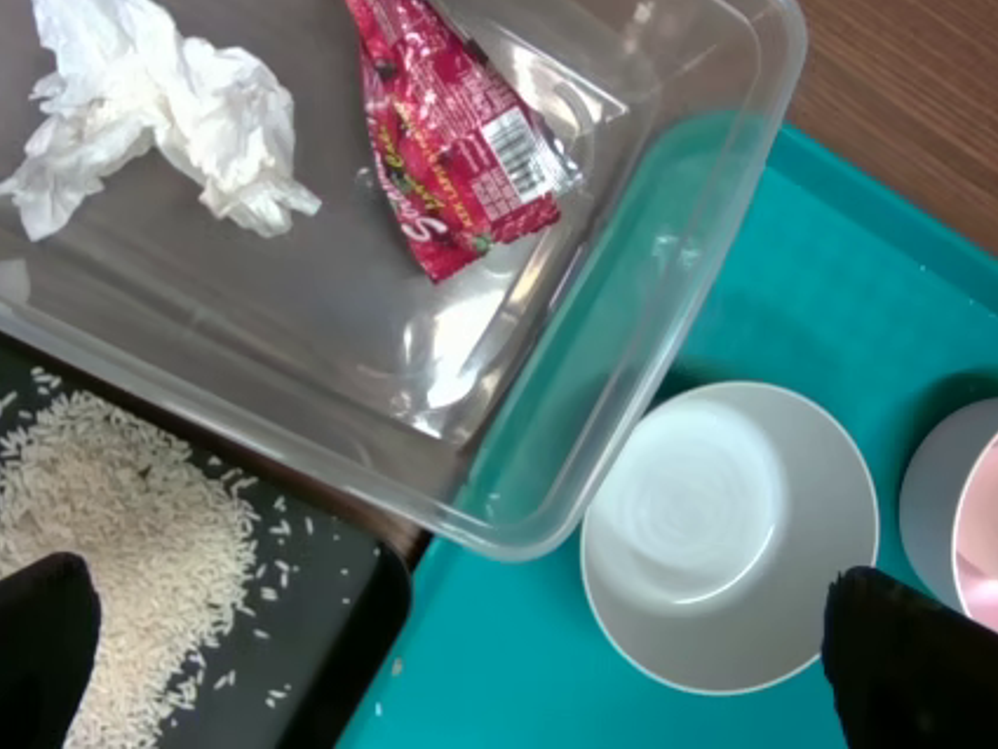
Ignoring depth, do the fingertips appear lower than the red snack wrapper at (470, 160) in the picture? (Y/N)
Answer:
Y.
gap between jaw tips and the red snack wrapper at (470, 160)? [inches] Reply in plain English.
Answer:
The straight-line distance between the gripper tips and the red snack wrapper at (470, 160) is 8.3 inches.
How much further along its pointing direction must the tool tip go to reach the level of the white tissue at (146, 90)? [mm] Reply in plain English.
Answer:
The forward distance from the fingertips along the tool axis to the white tissue at (146, 90) is 177 millimeters.
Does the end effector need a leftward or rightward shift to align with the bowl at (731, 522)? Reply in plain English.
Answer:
The lateral correction needed for the bowl at (731, 522) is to the right.
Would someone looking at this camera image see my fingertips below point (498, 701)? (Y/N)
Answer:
N.
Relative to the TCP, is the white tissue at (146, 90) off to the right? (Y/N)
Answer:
N.
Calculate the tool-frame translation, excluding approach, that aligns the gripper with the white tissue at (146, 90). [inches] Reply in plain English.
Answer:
The sideways and vertical offset from the gripper's axis to the white tissue at (146, 90) is 3.9 inches left and 1.4 inches up.
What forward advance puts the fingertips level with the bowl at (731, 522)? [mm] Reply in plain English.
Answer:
The approach depth from the fingertips to the bowl at (731, 522) is about 191 millimeters.
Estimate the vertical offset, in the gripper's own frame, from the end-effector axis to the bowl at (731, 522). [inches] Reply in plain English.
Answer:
In the gripper frame, the vertical correction needed to align with the bowl at (731, 522) is 5.9 inches down.
